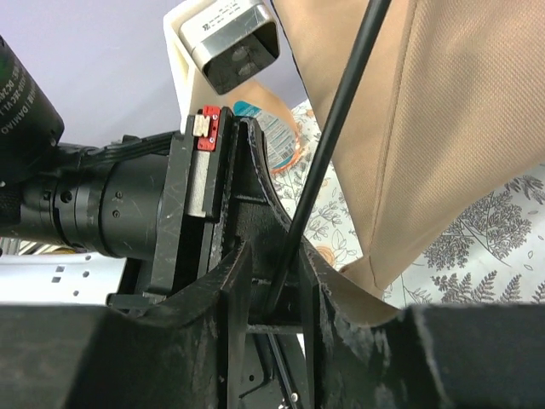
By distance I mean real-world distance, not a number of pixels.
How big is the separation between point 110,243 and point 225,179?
65 millimetres

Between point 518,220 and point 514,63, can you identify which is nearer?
point 514,63

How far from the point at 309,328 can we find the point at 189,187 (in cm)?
8.2

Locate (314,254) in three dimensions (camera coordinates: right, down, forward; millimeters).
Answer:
(14, 17, 123)

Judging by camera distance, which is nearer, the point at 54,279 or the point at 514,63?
the point at 514,63

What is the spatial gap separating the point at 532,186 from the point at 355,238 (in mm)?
176

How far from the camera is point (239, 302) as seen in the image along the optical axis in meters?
0.10

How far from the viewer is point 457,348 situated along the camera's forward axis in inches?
1.22

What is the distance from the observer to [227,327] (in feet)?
0.26

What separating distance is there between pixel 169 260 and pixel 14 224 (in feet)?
0.29

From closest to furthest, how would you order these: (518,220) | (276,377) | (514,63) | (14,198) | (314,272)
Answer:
(314,272), (514,63), (14,198), (518,220), (276,377)

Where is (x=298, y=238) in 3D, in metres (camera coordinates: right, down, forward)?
(0.009, 0.012, 0.137)

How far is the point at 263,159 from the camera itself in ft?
0.52

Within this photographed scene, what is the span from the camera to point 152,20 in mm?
436

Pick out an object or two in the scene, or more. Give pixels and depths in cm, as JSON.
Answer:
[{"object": "tan fabric", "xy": [443, 128], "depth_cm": 13.9}, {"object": "thin black tent pole", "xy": [328, 145], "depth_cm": 12.0}]

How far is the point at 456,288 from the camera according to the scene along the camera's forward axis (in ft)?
1.00

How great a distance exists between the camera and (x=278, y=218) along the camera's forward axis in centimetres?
15.6

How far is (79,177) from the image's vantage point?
0.16 meters
